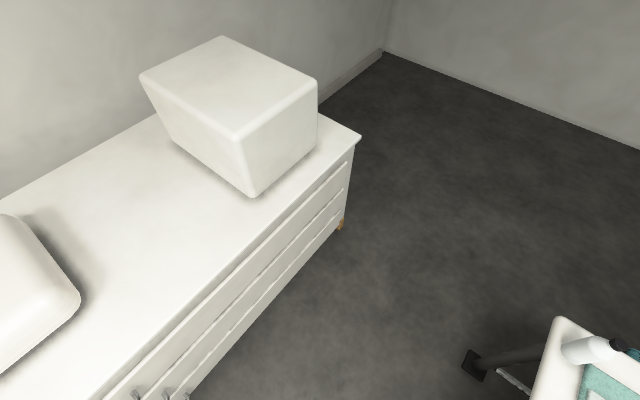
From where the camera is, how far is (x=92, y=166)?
48.27 inches

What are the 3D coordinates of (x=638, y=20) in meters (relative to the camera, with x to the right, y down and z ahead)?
(2.417, -1.362, 2.146)

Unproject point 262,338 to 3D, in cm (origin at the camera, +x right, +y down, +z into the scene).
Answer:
(-34.0, 81.9, 167.3)

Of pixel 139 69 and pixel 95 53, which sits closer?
pixel 95 53

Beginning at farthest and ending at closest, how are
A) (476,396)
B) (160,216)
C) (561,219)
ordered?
1. (561,219)
2. (476,396)
3. (160,216)

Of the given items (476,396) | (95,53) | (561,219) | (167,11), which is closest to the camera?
(95,53)

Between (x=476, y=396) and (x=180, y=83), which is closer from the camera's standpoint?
(x=180, y=83)

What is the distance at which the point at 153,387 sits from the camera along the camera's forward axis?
3.412 feet

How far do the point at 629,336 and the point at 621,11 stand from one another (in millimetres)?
2360

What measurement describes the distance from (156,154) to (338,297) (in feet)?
4.298

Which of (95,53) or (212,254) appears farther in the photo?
(95,53)

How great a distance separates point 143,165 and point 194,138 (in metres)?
0.342

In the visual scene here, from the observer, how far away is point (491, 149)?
2.606 m

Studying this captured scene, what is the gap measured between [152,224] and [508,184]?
2.578m

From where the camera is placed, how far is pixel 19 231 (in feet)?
2.976

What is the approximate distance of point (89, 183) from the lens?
117.3 cm

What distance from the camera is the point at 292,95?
3.226ft

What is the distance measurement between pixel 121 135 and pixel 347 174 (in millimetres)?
1126

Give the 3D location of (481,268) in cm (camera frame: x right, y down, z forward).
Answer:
(110.9, 47.1, 194.3)

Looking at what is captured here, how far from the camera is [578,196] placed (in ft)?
7.577

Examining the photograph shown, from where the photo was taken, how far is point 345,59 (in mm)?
2985

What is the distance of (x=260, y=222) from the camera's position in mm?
1078

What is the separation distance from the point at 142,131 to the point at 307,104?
2.812 ft
